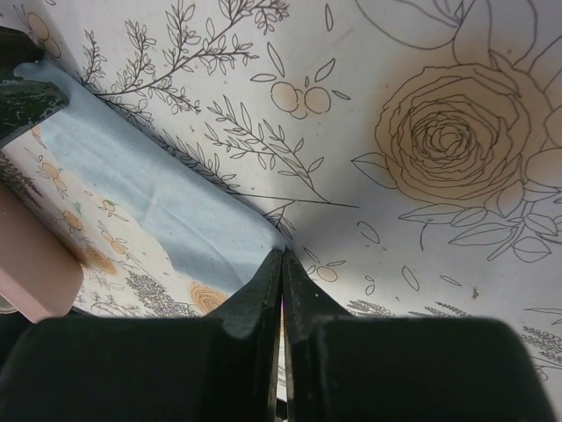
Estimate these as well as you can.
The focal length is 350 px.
From where the picture was taken, pixel x=540, y=324 is about 0.114 m away.
The depth of pixel x=493, y=256 is 0.106 m.
The actual distance between pixel x=450, y=254 and pixel x=540, y=324 is close to 0.040 m.
The distance of pixel x=490, y=295 from pixel x=493, y=256 is about 0.019 m.
Measured from the camera, pixel x=490, y=295 is 0.116 m away.
The distance separating pixel x=537, y=194 and pixel x=531, y=73 is roughly 0.032 m.
